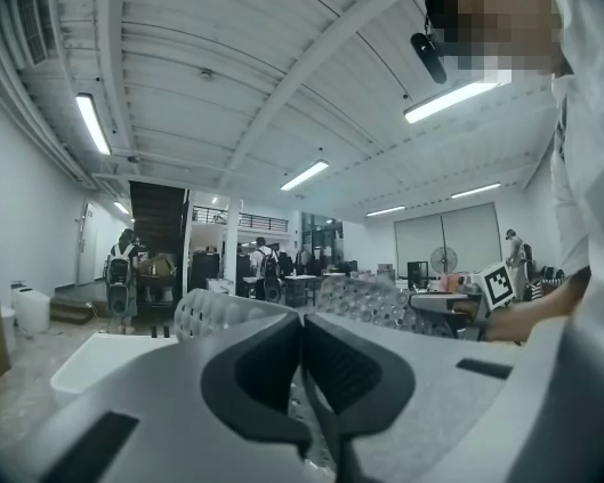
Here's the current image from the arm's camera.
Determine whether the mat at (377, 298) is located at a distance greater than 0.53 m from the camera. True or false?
false
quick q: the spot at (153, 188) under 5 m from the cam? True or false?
true
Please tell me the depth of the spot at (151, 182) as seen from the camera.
2.74 m
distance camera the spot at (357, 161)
2.82 m
